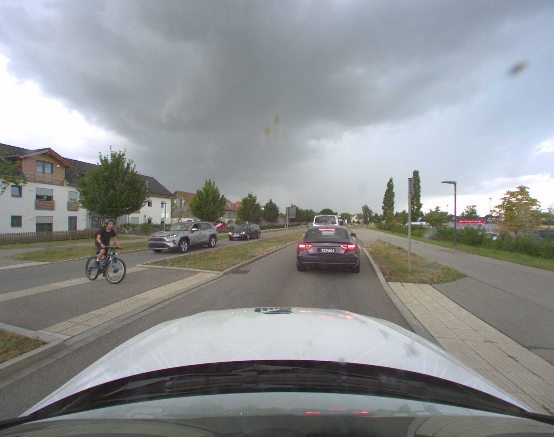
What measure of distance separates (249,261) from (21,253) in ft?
43.2

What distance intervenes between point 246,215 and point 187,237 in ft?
85.8

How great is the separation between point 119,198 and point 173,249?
298 inches

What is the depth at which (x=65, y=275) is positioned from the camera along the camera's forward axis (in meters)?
6.65

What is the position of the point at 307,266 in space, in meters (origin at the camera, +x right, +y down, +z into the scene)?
(0.82, 1.30, 6.40)

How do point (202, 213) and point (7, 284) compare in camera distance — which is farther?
point (202, 213)

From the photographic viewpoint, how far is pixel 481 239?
65.3ft

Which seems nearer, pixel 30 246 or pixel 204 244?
pixel 204 244

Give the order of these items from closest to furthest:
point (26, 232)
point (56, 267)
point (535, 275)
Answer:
point (535, 275), point (56, 267), point (26, 232)

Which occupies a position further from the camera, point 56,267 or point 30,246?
point 30,246

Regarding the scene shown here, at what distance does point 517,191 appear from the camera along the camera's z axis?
17.6 m

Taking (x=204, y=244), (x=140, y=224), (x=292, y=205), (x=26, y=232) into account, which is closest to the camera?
(x=204, y=244)

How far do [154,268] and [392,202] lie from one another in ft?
246

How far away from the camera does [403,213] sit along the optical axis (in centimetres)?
4577

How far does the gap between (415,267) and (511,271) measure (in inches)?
105

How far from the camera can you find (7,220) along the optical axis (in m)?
20.8

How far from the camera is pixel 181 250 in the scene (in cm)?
1147

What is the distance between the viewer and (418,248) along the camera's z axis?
12.8 metres

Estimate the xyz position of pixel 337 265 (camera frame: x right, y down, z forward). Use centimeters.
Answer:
(157, 122, 609)

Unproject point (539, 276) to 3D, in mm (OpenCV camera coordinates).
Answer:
(6991, 1524, 6374)

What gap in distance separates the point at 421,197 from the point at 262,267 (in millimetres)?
75891

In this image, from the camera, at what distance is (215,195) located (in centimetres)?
2706

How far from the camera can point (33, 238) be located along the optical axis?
19.7 m
